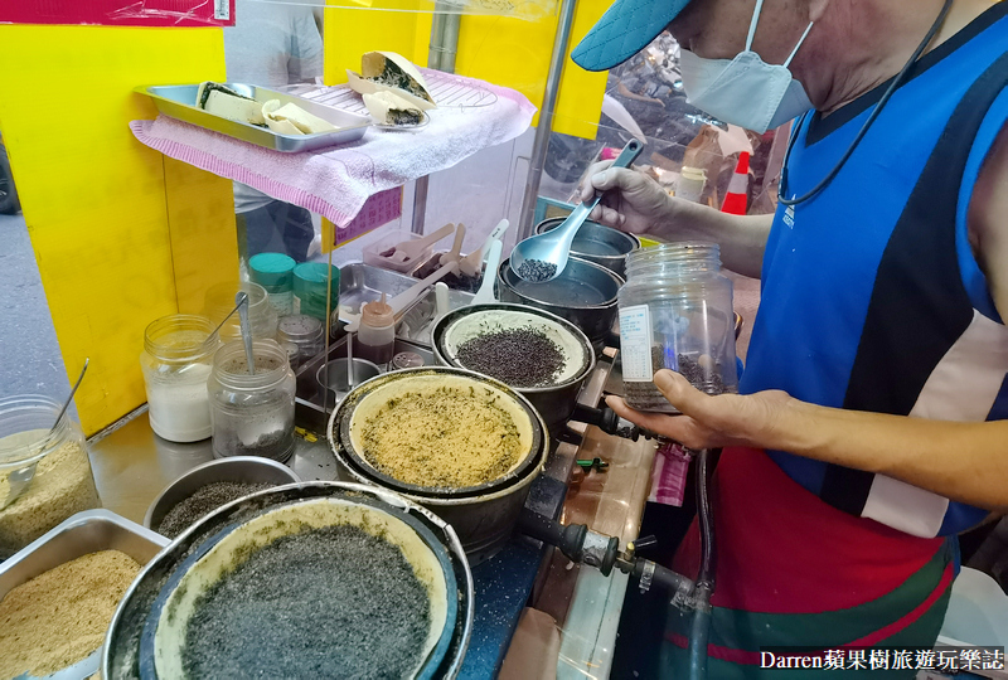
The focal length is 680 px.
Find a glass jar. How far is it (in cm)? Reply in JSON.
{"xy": [675, 321], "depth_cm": 75.0}
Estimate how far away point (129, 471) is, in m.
0.798
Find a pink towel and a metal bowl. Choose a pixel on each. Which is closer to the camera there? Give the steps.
Pink towel: at (353, 160), depth ~ 74.5 cm
Metal bowl: at (451, 505), depth ~ 58.2 cm
Compare the depths: 58.2 < 74.5
Closer to the camera: metal bowl
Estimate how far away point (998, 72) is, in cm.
57.2
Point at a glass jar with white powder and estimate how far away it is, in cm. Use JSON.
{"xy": [179, 375], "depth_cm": 81.0}
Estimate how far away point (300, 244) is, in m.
0.996
